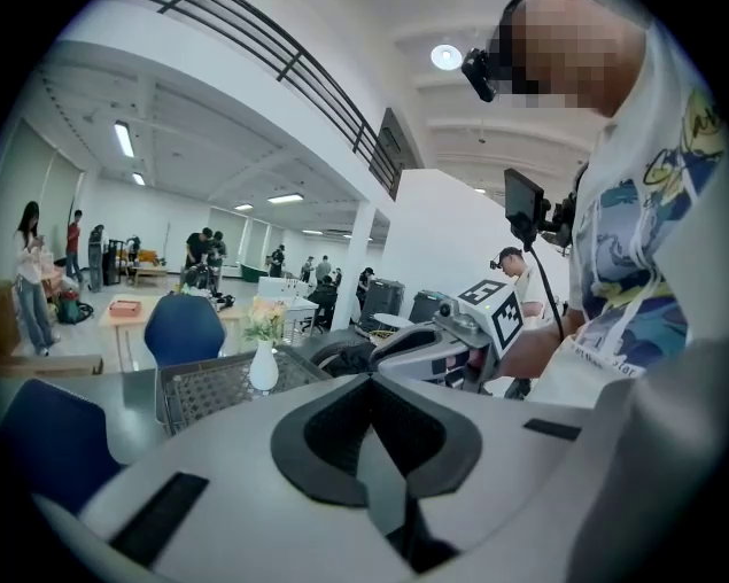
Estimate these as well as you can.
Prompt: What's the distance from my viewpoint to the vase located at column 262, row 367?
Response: About 52.2 cm

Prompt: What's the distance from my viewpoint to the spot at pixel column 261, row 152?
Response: About 196.1 cm

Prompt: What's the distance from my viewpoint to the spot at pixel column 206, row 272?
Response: About 146.4 cm

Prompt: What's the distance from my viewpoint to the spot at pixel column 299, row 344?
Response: About 220.9 cm

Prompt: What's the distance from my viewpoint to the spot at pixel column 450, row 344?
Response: About 18.8 cm

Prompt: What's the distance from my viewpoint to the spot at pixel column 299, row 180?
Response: About 291.5 cm

